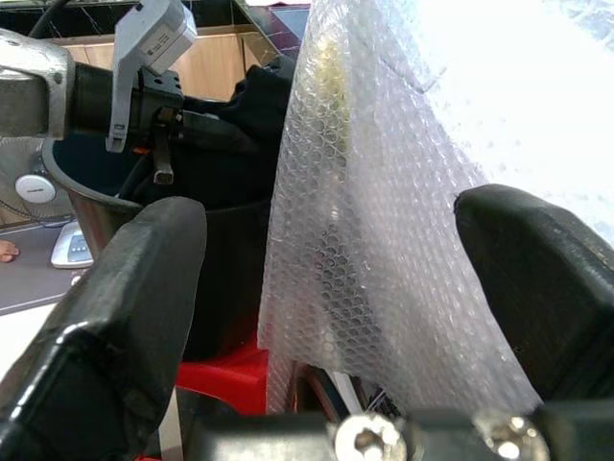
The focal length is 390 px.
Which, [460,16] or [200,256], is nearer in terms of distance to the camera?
[200,256]

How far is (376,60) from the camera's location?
0.658 ft

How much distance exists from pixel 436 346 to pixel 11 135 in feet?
0.94

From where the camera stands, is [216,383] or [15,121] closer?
[15,121]

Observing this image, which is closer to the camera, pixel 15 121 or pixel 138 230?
pixel 138 230

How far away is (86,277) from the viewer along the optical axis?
2.52 inches

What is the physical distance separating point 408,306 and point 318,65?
15.8 cm

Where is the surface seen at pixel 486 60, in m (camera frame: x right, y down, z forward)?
(0.069, -0.063, 0.147)

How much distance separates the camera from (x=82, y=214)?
14.12 inches

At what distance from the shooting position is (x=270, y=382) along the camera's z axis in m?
0.44

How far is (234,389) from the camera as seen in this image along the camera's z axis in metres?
0.51

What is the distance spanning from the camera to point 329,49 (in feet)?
0.76

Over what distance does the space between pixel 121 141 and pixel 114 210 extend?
3.05 inches

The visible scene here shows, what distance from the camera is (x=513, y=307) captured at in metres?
0.08

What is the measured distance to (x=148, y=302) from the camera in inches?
2.51

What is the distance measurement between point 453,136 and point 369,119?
65 millimetres

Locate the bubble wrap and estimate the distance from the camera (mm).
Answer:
(365, 241), 256 mm

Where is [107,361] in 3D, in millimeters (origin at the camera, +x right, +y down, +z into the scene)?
(-30, 20, 58)
